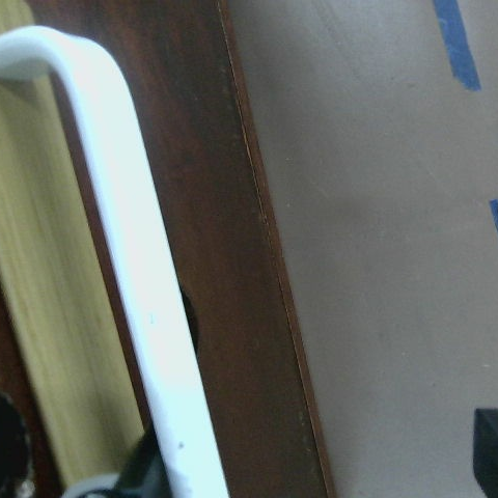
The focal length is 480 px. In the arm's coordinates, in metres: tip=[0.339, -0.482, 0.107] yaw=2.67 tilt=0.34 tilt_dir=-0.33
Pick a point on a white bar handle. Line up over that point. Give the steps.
White bar handle: at (23, 54)
Where the gripper would land: (378, 325)
Offset right in the image ~ -0.064 m
Offset up in the image ~ 0.114 m
Image right, in the arm's axes = (cos(yaw), sin(yaw)) = (cos(2.67), sin(2.67)) = (-0.891, 0.454)
Image up, in the arm's axes = (-sin(yaw), cos(yaw)) = (-0.454, -0.891)
Move = offset right * image right + offset up * image up = -0.064 * (-0.891, 0.454) + 0.114 * (-0.454, -0.891) = (0.005, -0.131) m
New position = tip + move = (0.339, -0.482) + (0.005, -0.131) = (0.344, -0.613) m
Length of the move = sqrt(0.005**2 + (-0.131)**2) = 0.131 m
Lined up before moving (within 0.02 m)? 0.131 >= 0.02, so no
